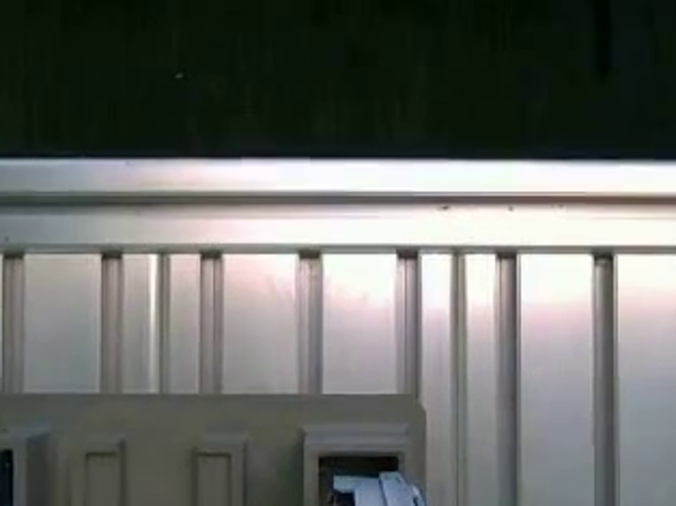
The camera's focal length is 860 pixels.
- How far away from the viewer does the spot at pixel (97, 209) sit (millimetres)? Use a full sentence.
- Seen from the camera, the spot at pixel (97, 209) lies at a depth of 345mm.
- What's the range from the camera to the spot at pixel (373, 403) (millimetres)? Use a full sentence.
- The depth of the spot at pixel (373, 403) is 331mm.
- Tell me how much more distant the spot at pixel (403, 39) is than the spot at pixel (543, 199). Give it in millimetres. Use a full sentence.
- The additional distance from the camera to the spot at pixel (403, 39), beyond the spot at pixel (543, 199), is 835mm.
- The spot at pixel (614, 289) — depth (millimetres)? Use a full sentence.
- The spot at pixel (614, 289) has a depth from the camera of 348mm.
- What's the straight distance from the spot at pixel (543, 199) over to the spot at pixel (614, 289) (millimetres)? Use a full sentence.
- From the spot at pixel (543, 199) to the spot at pixel (614, 289) it is 47mm.
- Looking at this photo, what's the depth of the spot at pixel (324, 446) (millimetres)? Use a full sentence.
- From the lens, the spot at pixel (324, 446) is about 299mm away.
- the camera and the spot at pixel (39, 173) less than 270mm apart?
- nope
